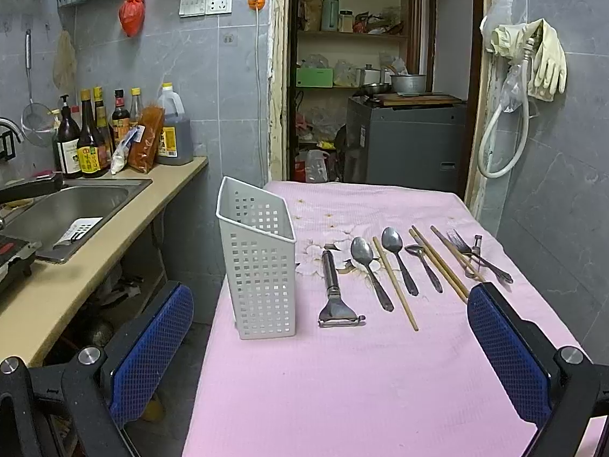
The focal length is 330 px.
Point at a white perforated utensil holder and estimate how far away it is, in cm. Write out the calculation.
Position in the image: (262, 251)
Edges: (225, 262), (294, 250)
Span in pixels = √((294 - 225)² + (262 - 250)²) = 70 px
Real span ≈ 7.2 cm
Distance = focal length · real span / span in pixels = 330 · 7.2 / 70 = 33.9 cm
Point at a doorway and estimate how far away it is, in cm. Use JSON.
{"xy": [412, 31], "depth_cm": 203.5}
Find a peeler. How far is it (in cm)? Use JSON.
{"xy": [334, 314], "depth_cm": 41.1}
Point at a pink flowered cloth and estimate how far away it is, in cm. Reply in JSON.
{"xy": [382, 417], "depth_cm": 26.7}
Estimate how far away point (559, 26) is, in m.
0.73
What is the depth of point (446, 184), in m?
1.52
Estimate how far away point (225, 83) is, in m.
0.96
